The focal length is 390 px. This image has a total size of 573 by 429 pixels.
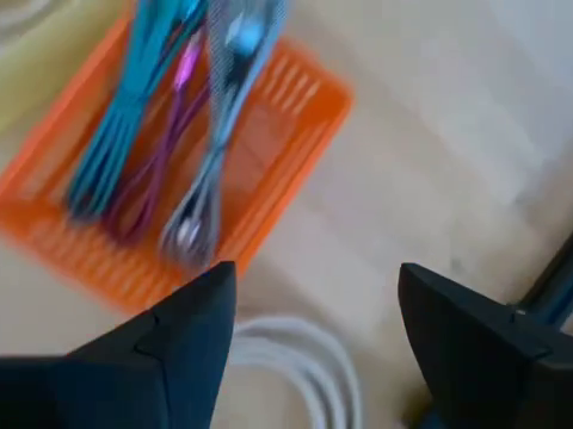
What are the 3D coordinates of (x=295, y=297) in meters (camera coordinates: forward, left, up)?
(0.251, -0.006, -0.054)

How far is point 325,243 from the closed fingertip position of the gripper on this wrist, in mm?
145

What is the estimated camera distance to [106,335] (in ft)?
0.210

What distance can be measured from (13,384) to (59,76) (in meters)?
0.226

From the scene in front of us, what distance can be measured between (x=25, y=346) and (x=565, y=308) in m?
0.347

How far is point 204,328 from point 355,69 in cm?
22.3

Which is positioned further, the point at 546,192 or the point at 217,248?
the point at 546,192

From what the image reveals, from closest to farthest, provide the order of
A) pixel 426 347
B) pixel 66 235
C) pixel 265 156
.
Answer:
pixel 426 347, pixel 66 235, pixel 265 156

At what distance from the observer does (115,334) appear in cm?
6.4

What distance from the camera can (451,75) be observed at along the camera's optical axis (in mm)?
266

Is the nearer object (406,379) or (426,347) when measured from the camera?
(426,347)

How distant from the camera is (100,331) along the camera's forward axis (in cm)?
23.2

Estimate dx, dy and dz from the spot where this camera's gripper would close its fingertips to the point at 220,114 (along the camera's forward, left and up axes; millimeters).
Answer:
(78, 42, 66)

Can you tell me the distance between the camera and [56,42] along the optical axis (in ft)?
0.601

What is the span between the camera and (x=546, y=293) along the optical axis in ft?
0.883

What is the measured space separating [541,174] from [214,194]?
9.28 inches

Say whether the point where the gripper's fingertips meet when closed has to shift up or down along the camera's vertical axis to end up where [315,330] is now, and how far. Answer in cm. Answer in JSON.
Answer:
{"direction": "down", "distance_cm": 5.8}

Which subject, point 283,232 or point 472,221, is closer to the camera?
point 283,232

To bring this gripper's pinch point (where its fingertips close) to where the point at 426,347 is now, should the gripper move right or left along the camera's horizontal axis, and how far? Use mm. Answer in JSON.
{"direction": "right", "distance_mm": 23}

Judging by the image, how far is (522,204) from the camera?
0.278 m

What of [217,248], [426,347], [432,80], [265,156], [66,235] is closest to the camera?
[426,347]

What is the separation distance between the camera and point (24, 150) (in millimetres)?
173

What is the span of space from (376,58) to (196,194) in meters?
0.151

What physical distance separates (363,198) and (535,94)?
0.151 m

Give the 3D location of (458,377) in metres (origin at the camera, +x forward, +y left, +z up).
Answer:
(0.078, -0.035, -0.033)

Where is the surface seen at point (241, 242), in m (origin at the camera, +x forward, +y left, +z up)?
(0.197, 0.023, -0.014)

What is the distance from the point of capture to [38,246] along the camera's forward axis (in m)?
0.174
